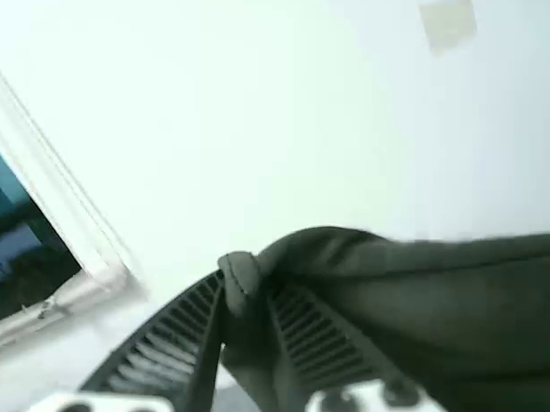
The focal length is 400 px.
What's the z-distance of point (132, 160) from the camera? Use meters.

It's roughly 0.549 meters from the lens.

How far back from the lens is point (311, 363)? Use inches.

3.5 inches, roughly.

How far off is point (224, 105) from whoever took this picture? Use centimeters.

52.4 centimeters.

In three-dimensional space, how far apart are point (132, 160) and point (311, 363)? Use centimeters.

They're about 51.3 centimeters apart.

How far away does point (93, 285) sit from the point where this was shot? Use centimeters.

Maybe 60.1 centimeters.

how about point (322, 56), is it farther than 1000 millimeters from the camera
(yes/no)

no

